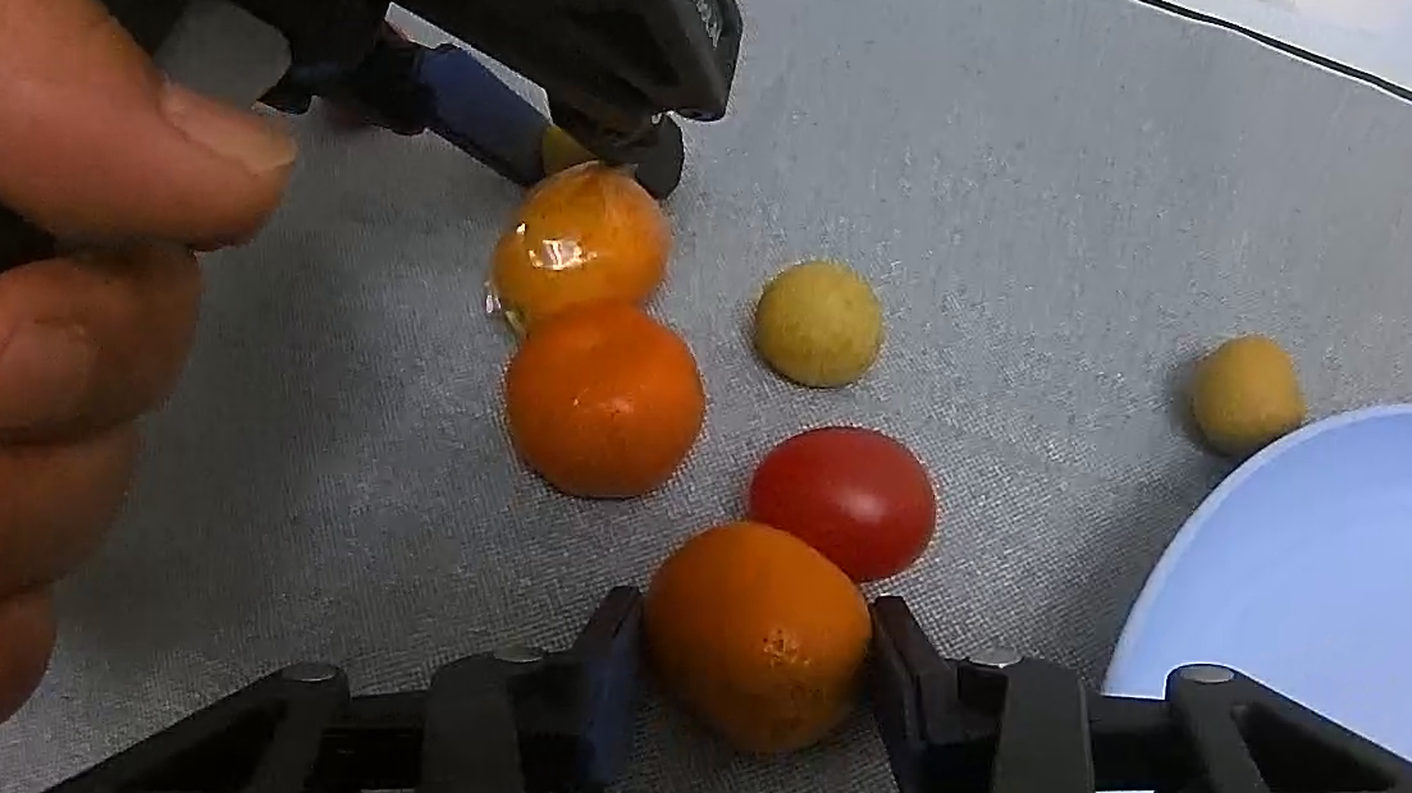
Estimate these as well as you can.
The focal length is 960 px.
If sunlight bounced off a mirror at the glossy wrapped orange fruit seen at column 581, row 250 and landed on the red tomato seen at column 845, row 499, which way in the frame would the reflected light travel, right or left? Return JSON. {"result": "right"}
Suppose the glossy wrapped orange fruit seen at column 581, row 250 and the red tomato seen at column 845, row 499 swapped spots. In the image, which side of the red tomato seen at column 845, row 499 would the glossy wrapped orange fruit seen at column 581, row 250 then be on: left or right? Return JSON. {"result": "right"}
